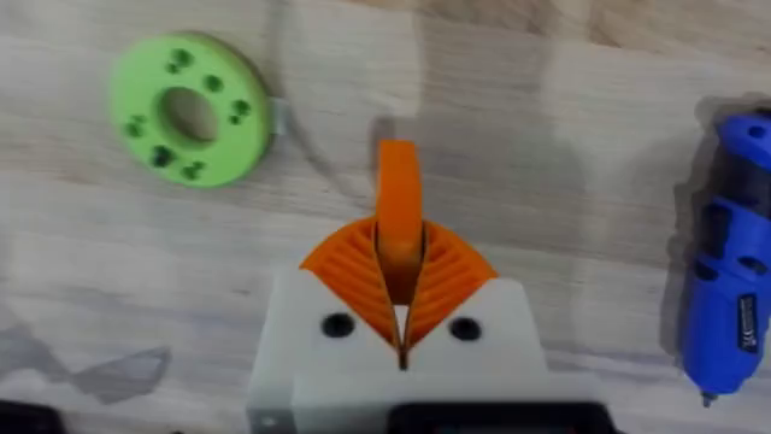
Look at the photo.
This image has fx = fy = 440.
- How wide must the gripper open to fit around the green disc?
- 9.0 cm
